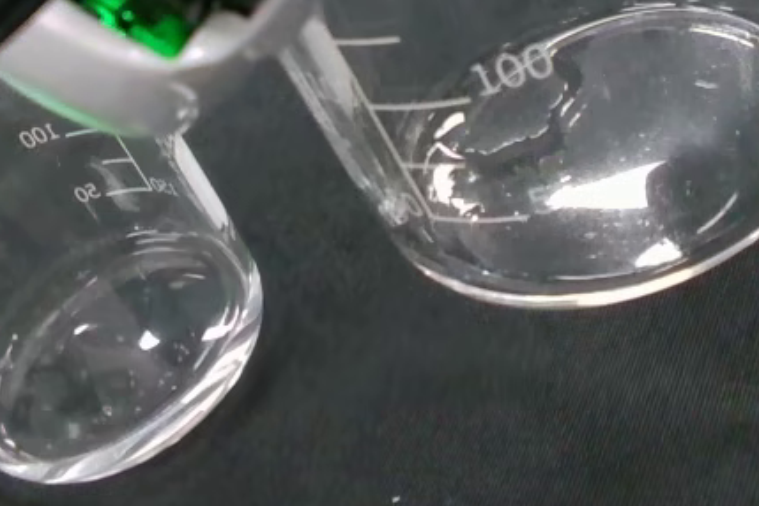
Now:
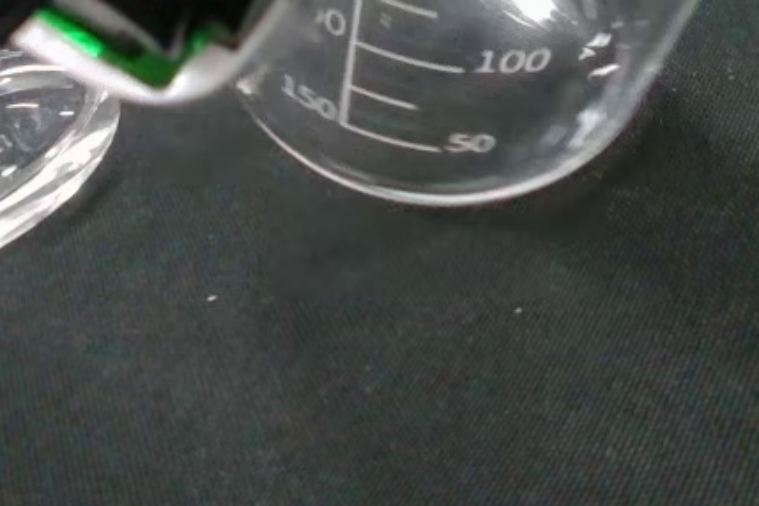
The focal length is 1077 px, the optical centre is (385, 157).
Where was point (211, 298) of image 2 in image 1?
[395, 499]
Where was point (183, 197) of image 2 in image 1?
[342, 388]
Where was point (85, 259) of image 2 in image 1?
[264, 455]
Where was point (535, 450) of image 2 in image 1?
out of view
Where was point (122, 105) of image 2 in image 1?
[261, 285]
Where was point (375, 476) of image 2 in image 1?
out of view
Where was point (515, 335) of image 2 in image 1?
out of view
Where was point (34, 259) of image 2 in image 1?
[214, 455]
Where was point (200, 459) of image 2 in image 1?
out of view
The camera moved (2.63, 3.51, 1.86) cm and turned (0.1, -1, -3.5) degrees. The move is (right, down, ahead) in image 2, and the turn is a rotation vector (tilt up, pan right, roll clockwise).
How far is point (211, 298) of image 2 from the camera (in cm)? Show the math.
Same point in image 1: (395, 499)
Lens distortion: small
Corrected for the turn = (395, 499) rotated by (-0.1, 1, 3.5) degrees = (393, 502)
Disparity in y = 502 - 298 = 204 px
Pixels from centre = 502 - 157 = 345 px
Depth = (focal length * move down - pixels from centre * move ahead) / disparity = (1077 * 3.51 - 345 * 1.86) / 204 = (3780.27 - 641.7) / 204 = 3138.57 / 204 = 15.4 cm
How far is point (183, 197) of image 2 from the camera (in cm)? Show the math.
Same point in image 1: (342, 388)
Lens distortion: small
Corrected for the turn = (342, 388) rotated by (-0.1, 1, 3.5) degrees = (347, 387)
Disparity in y = 387 - 197 = 190 px
Pixels from centre = 387 - 157 = 230 px
Depth = (focal length * move down - pixels from centre * move ahead) / disparity = (1077 * 3.51 - 230 * 1.86) / 190 = (3780.27 - 427.8) / 190 = 3352.47 / 190 = 17.6 cm
